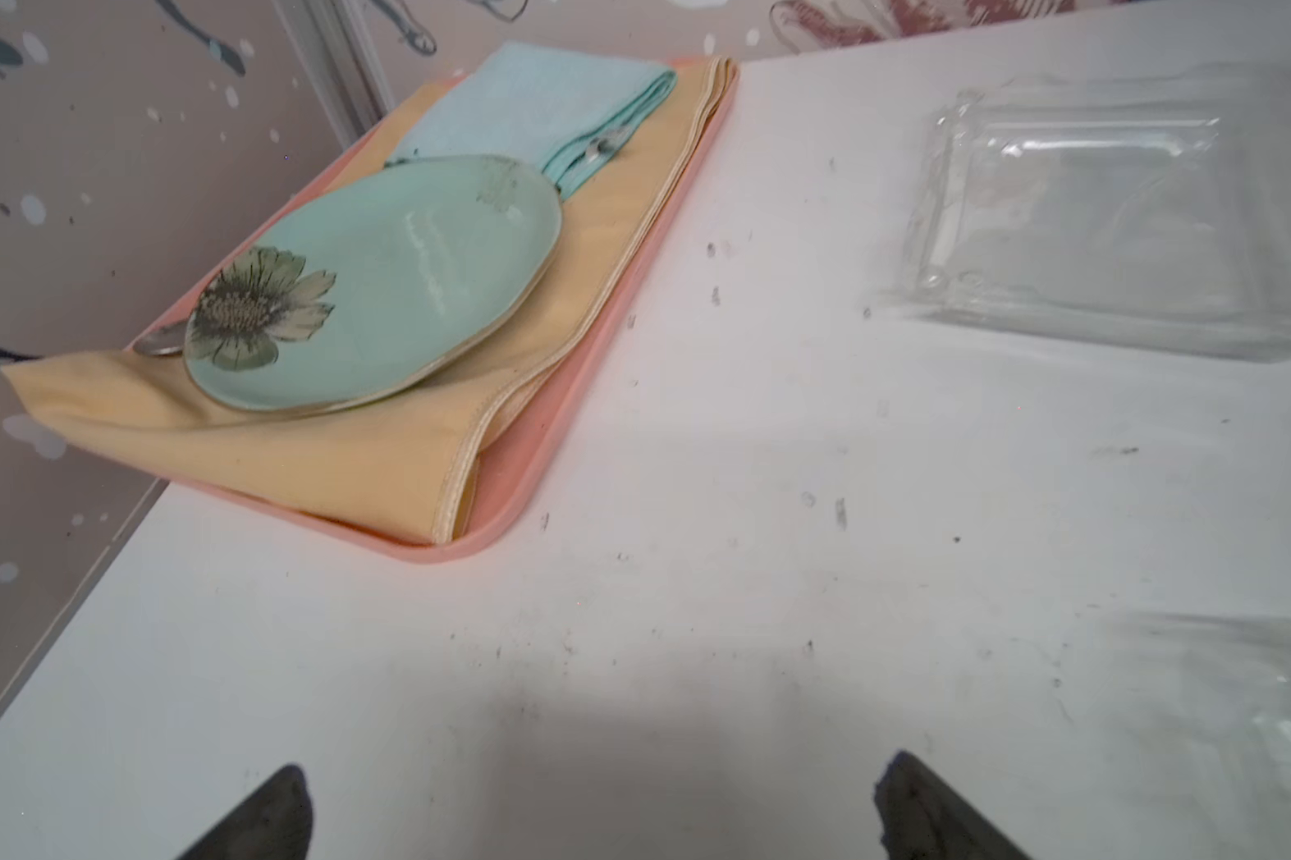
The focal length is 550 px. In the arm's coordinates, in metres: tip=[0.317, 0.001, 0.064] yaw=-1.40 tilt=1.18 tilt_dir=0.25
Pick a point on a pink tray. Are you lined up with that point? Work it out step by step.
Pink tray: pixel (482, 538)
Where the gripper would land if lowered straight down: (625, 846)
Error right in the image ≈ -0.045 m
Error up in the image ≈ 0.086 m
Image right, in the arm's axes = (cos(yaw), sin(yaw)) = (cos(-1.40), sin(-1.40)) = (0.170, -0.985)
Image up, in the arm's axes = (-sin(yaw), cos(yaw)) = (0.985, 0.170)
Move = error right × image right + error up × image up = -0.045 × (0.170, -0.985) + 0.086 × (0.985, 0.170) = (0.077, 0.059) m
Target = tip + move = (0.317, 0.001) + (0.077, 0.059) = (0.394, 0.060) m
Distance to move = √(0.077² + 0.059²) = 0.097 m
Lined up (within 0.02 m)? 0.097 ≥ 0.02, so no
